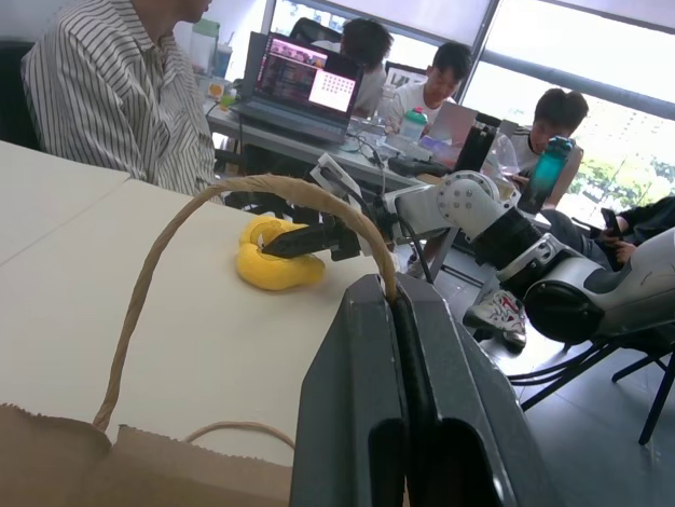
Judge whether point (362, 291) lies more than 10 cm away from the camera. Answer yes or no.
=> No
Judge whether point (76, 215) lies more than 40 cm away from the camera. Answer yes or no.
=> Yes
Judge whether point (391, 217) lies more than 80 cm away from the camera. Answer yes or no.
=> No
Judge whether point (403, 159) lies more than 60 cm away from the camera. Answer yes or no.
=> Yes
Judge whether point (541, 288) lies more than 90 cm away from the camera. Answer yes or no.
=> No
Judge whether point (54, 220) lies more than 22 cm away from the camera. Answer yes or no.
=> Yes
